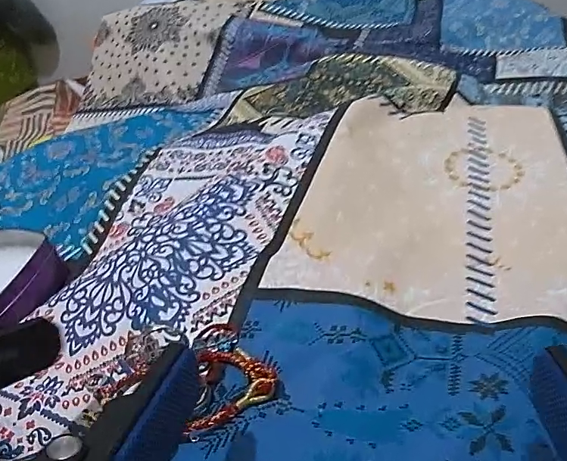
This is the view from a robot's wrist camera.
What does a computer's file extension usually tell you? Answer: The file's type or format
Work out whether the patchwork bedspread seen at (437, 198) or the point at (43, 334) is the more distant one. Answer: The patchwork bedspread seen at (437, 198)
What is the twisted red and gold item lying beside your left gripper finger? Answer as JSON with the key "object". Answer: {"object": "braided cord bracelet"}
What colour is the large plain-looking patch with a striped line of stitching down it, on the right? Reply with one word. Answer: Cream
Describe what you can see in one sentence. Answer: Your two blue-padded gripper fingers are over a patchwork cloth of blue, cream and white patterned pieces, with a tangle of red and gold cord or bracelets lying on it near the left finger.
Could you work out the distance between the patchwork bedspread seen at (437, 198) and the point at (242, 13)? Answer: 569 millimeters
